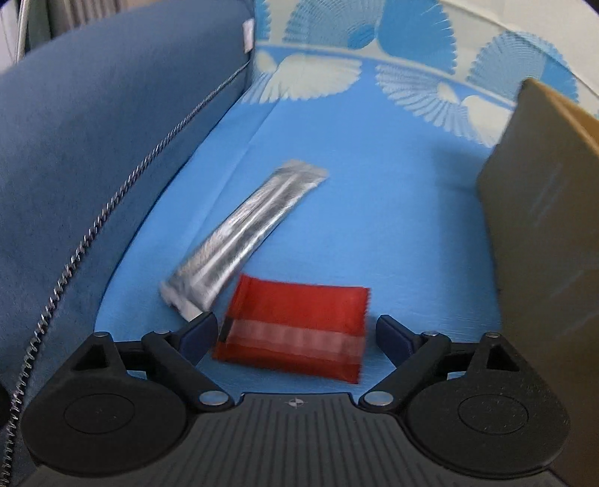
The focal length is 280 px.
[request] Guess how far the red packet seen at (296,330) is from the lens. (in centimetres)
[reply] ~14.7 cm
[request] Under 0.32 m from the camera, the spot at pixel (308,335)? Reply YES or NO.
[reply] YES
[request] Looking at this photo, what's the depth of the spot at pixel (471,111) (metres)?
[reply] ~0.330 m
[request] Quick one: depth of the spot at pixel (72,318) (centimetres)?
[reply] ~13.7 cm
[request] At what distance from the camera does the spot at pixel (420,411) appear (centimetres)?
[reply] ~5.0 cm
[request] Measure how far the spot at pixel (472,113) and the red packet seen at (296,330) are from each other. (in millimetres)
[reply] ~410 mm
